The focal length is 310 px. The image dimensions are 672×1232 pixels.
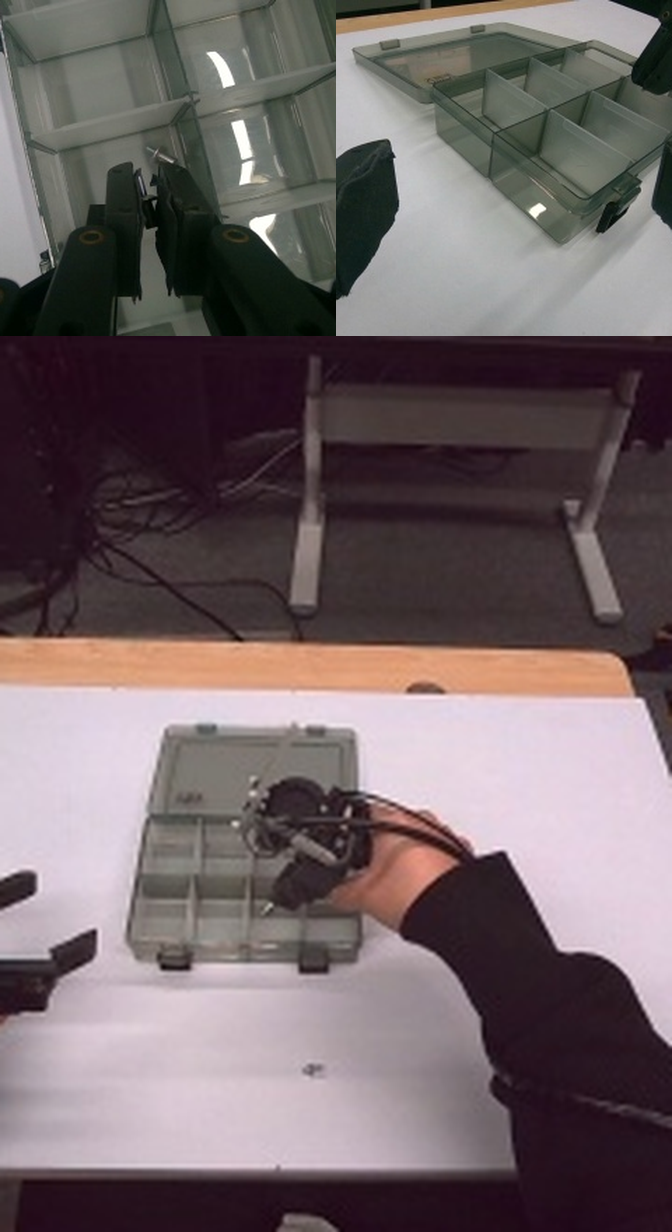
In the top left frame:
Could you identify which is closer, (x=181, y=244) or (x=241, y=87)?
(x=181, y=244)

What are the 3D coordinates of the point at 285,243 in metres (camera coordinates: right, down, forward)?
(0.057, 0.037, 0.162)

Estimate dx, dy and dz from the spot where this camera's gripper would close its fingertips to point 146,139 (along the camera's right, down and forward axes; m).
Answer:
(-0.002, -0.021, 0.043)

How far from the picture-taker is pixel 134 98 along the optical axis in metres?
0.156

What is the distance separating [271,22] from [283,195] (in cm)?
8.9

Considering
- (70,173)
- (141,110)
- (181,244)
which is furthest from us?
(70,173)

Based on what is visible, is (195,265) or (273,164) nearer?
(195,265)

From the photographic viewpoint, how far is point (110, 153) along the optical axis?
15.3 cm

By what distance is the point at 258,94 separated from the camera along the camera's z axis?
141 millimetres

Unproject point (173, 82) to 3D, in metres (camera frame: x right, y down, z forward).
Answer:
(0.002, -0.040, 0.144)

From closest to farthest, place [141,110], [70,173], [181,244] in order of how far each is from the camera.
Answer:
[181,244]
[141,110]
[70,173]

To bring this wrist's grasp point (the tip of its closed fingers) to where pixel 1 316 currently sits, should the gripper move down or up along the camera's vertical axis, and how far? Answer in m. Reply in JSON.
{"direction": "down", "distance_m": 0.018}

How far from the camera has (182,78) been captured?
0.120 m

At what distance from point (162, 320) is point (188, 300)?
1.6cm

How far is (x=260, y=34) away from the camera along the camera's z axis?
167 millimetres

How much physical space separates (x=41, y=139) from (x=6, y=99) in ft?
0.181

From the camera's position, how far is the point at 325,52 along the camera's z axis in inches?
6.70

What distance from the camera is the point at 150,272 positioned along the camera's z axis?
153 millimetres

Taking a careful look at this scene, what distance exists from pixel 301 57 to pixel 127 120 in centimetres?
10.2

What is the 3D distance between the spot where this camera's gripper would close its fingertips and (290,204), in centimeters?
5.6

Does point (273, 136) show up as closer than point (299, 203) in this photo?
No

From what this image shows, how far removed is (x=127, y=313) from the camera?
151 millimetres

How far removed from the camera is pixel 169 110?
0.125 meters

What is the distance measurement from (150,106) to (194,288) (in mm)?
66

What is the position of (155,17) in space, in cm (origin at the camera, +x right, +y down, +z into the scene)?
(-0.6, -6.8, 13.8)

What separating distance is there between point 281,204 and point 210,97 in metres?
0.050

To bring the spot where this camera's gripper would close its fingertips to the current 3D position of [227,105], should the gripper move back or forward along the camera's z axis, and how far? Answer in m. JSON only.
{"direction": "forward", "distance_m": 0.037}
